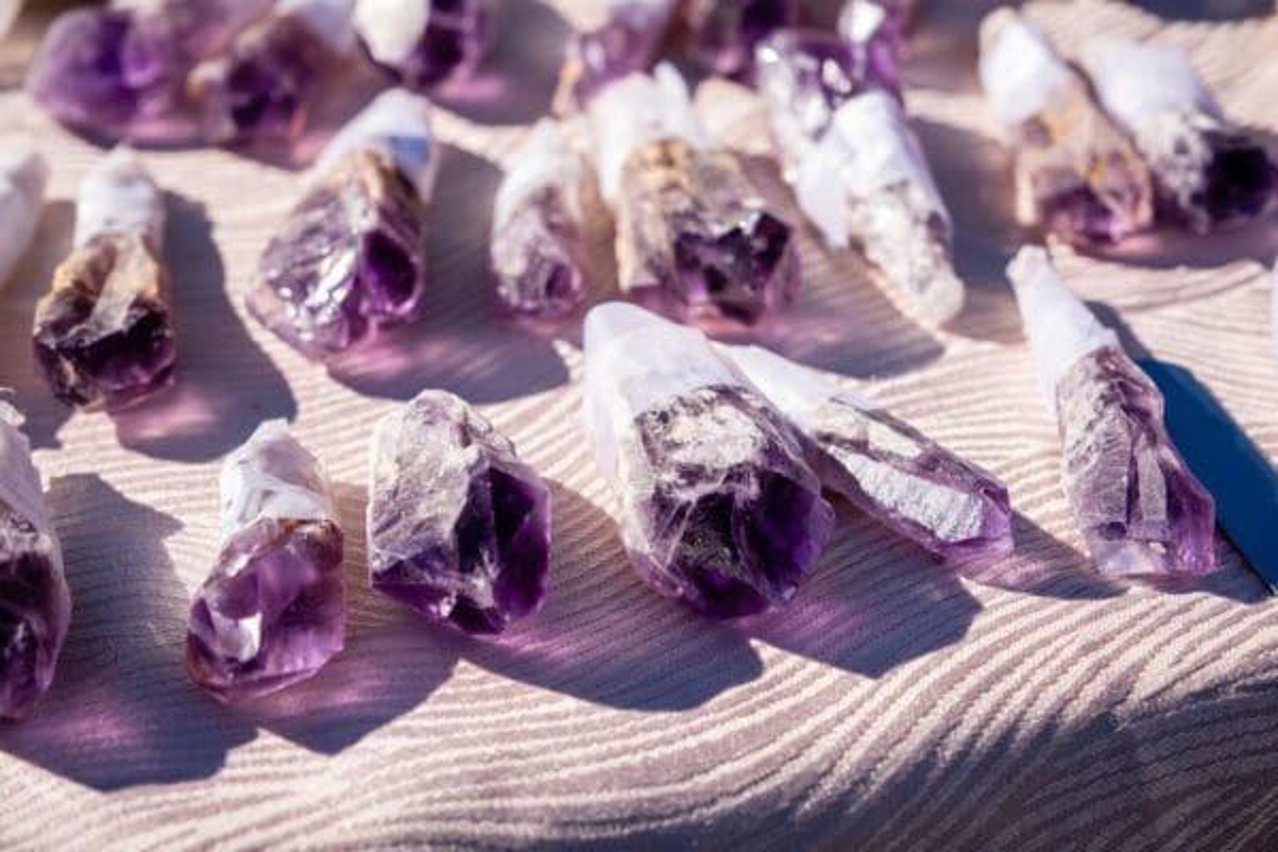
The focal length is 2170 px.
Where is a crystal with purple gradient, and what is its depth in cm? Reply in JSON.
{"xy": [699, 467], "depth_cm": 32.7}
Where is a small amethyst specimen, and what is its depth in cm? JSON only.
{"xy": [1110, 435], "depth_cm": 34.7}
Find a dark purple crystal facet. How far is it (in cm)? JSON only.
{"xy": [456, 518], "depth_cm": 32.3}
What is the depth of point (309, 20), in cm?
44.2
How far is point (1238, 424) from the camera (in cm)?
36.8
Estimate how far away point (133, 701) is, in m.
0.321
